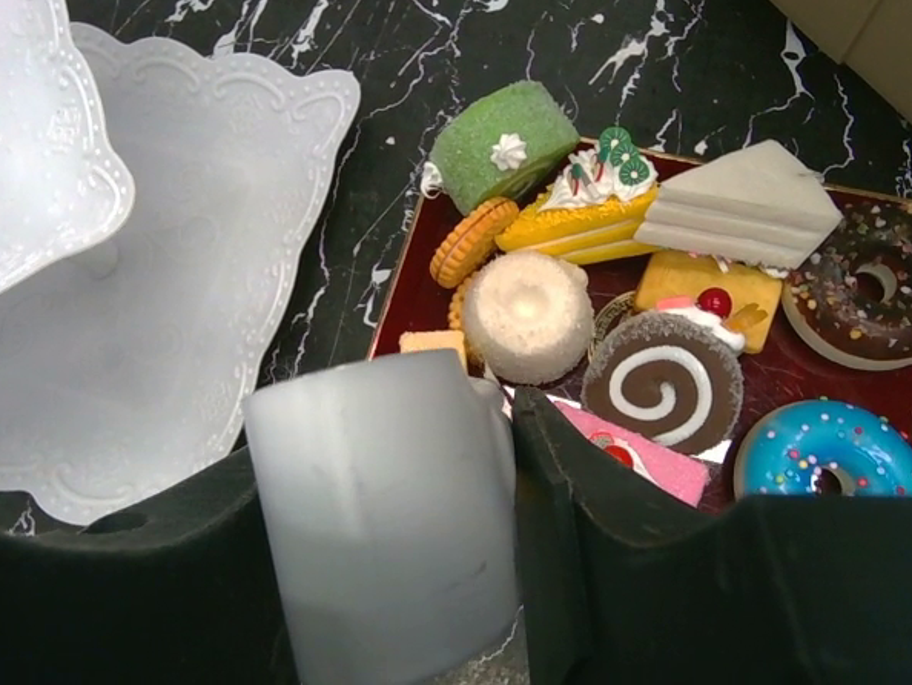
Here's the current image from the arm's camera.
Operator: To bring the blue donut near (817, 438) within the gripper's grasp, should the gripper travel toward the camera image's left side?
Robot: No
Operator: If the photo were mistakenly rotated 180 degrees and then flipped left-to-right, which side of centre would the chocolate donut near (875, 330) be on, right or left?
Robot: Right
Operator: In pixel coordinates with the origin at the top-left and y increasing downward, which has the larger y value: the blue donut near (817, 438) or the chocolate donut near (875, 330)?
Robot: The blue donut
